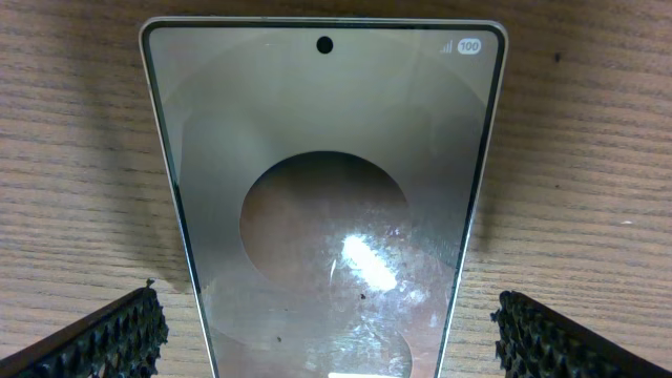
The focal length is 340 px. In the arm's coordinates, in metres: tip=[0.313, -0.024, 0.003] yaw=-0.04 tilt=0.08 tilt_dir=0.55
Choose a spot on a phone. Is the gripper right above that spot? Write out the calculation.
Phone: at (326, 113)
Going straight down, the gripper lands at: (334, 294)
Gap right in the picture ≈ -0.003 m
Gap up in the picture ≈ 0.053 m
Picture right, in the arm's axes = (cos(yaw), sin(yaw)) = (cos(-0.04), sin(-0.04)) = (0.999, -0.040)
Picture up, in the arm's axes = (-sin(yaw), cos(yaw)) = (0.040, 0.999)
Move = gap right × picture right + gap up × picture up = -0.003 × (0.999, -0.040) + 0.053 × (0.040, 0.999) = (-0.001, 0.053) m
Goal = tip + move = (0.313, -0.024) + (-0.001, 0.053) = (0.312, 0.029) m
Length of the move = √((-0.001)² + 0.053²) = 0.053 m
Lined up (within 0.02 m)? 0.053 ≥ 0.02, so no
